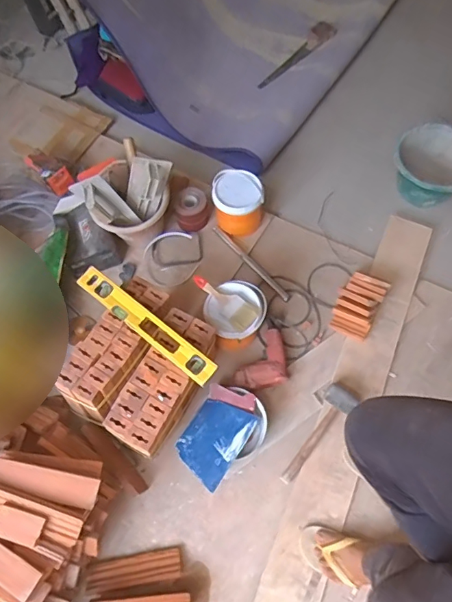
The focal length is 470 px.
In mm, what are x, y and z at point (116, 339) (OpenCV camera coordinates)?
(-275, 97, 1171)

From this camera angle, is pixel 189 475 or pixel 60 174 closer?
pixel 189 475

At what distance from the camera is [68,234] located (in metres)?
1.48

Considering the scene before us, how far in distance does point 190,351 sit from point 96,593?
61.9 cm

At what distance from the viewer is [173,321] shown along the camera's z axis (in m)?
1.17

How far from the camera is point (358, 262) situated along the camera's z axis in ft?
4.89

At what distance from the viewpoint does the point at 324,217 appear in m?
1.61

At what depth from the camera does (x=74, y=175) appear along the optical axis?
5.344 ft

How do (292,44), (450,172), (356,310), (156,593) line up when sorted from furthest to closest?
1. (292,44)
2. (450,172)
3. (356,310)
4. (156,593)

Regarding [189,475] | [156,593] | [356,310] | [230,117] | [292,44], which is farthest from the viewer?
[292,44]

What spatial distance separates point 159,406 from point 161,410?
0.040ft

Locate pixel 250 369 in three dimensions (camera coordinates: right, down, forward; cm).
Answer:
(6.8, 19.3, 130.4)

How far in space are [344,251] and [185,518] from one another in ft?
3.02

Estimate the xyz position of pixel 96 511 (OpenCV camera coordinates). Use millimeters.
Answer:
(-308, 503, 1112)

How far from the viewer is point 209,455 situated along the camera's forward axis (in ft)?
3.86

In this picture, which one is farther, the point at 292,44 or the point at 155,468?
the point at 292,44

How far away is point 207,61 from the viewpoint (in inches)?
68.78

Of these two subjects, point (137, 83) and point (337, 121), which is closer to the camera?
point (137, 83)

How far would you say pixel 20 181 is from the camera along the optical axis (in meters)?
1.68

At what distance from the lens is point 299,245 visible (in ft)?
4.99

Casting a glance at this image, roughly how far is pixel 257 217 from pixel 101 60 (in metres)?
0.84

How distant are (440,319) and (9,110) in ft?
5.71

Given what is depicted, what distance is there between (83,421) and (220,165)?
98.8 centimetres
